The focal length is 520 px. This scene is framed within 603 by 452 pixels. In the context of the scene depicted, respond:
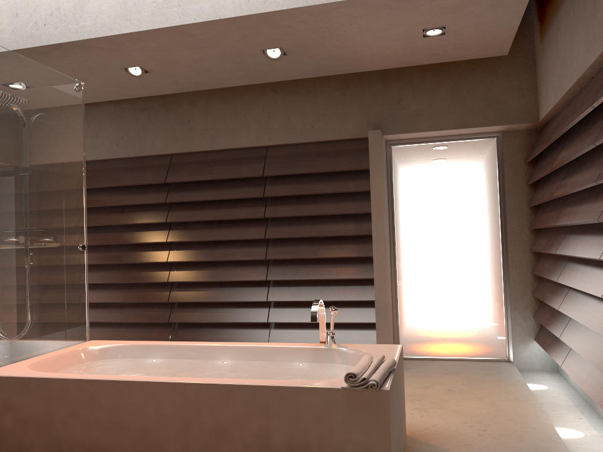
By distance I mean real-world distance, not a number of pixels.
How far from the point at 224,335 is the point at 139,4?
286 cm

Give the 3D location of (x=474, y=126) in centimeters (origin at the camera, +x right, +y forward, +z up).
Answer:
(145, 437, 83)

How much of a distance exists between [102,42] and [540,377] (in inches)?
165

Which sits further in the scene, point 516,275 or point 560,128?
point 516,275

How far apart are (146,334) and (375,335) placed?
220cm

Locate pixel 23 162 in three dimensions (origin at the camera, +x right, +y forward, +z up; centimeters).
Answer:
(-156, 292, 35)

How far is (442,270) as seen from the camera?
15.3 ft

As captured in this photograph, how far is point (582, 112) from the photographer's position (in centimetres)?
277

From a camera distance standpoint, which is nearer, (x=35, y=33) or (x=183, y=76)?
(x=35, y=33)

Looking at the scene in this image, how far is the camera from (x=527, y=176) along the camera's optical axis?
4.49 metres

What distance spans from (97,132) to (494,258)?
4.00 meters

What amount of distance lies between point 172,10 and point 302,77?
140 cm

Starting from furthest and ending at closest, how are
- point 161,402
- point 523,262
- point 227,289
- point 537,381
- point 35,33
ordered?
1. point 227,289
2. point 523,262
3. point 537,381
4. point 35,33
5. point 161,402

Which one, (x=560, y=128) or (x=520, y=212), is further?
(x=520, y=212)

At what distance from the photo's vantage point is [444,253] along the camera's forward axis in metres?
4.68

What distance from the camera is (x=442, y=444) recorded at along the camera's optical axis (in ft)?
9.03

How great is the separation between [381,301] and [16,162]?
2799mm

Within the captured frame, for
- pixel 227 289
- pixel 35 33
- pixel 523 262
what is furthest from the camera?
pixel 227 289

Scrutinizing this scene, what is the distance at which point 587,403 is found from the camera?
11.7 feet

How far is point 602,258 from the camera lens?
99.4 inches

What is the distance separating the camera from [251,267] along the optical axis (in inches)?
189

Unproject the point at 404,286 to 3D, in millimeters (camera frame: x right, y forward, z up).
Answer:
(936, 4756, -555)

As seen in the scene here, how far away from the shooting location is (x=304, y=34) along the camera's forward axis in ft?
11.6
